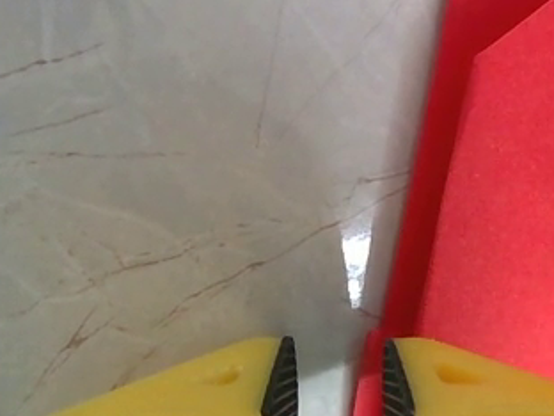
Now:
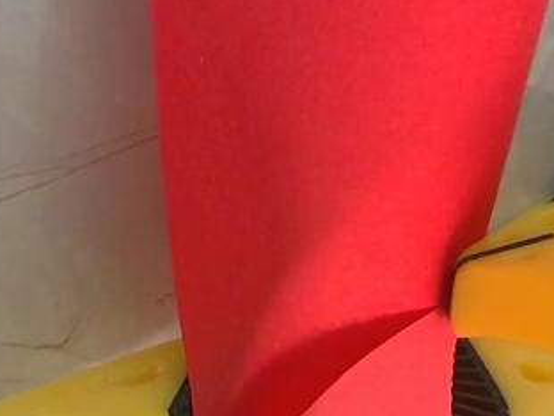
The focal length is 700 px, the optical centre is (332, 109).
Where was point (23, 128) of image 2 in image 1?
[408, 132]
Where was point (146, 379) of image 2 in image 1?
on the gripper
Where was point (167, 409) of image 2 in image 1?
on the gripper
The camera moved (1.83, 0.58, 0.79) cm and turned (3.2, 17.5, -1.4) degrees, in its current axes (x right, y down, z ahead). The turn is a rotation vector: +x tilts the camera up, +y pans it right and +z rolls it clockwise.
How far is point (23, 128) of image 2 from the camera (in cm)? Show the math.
In image 1: (408, 132)
Lens distortion: small
Without the rotation = (408, 132) rotated by (-3.2, -17.5, 1.4) degrees = (191, 171)
Disparity in x = 191 − 23 = 168 px
Pixels from centre = 191 − 332 = -141 px
Depth = (focal length × move right − pixels from centre × move ahead) ÷ disparity = (700 × 1.83 − (-141) × 0.79) ÷ 168 = (1281 − (-111.39)) ÷ 168 = 1392.39 ÷ 168 = 8.3 cm
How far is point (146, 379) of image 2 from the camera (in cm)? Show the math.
In image 1: it moves with the camera, so can't triangulate
Depth ≈ 7.6 cm
